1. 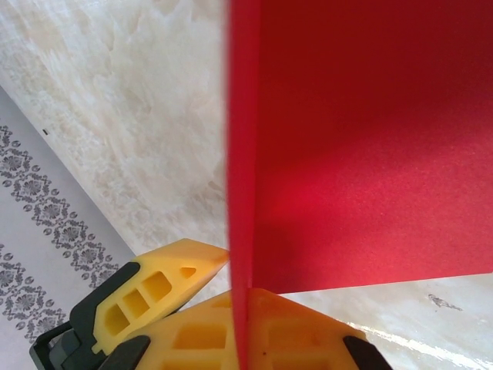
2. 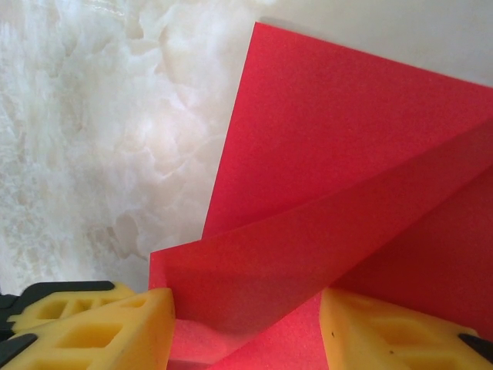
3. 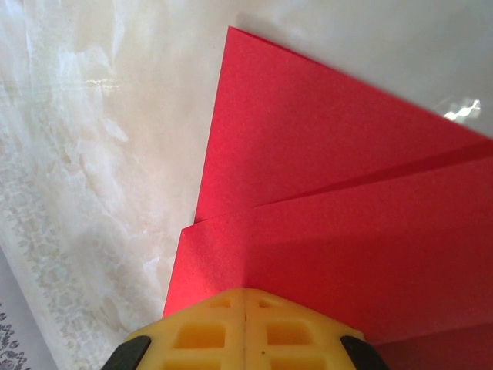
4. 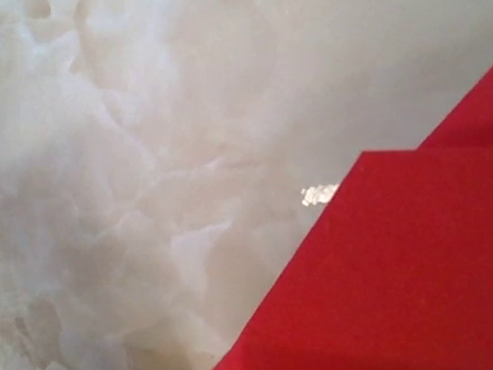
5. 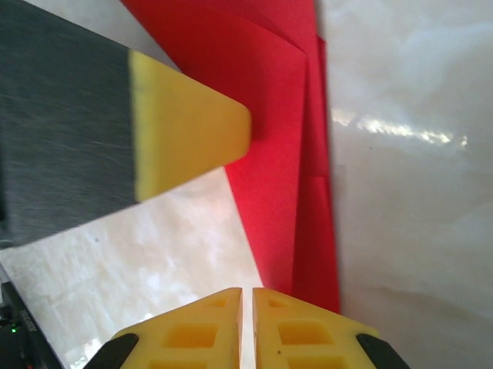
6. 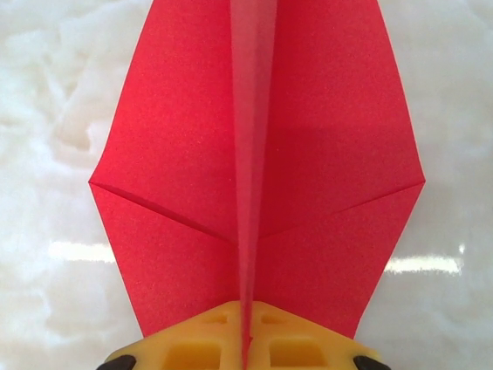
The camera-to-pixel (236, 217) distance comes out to 10.5 centimeters.
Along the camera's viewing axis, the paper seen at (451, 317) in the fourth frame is 6.0 centimeters out.
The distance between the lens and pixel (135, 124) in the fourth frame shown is 11.6 centimeters.
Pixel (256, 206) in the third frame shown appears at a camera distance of 7.5 centimeters.
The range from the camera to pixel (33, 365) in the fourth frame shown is 17.9 centimeters.
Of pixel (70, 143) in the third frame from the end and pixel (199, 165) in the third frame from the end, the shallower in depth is pixel (199, 165) in the third frame from the end.
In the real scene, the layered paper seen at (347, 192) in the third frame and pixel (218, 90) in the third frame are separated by 3.9 centimeters, point to point.
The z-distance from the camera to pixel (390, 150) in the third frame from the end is 7.5 centimeters.
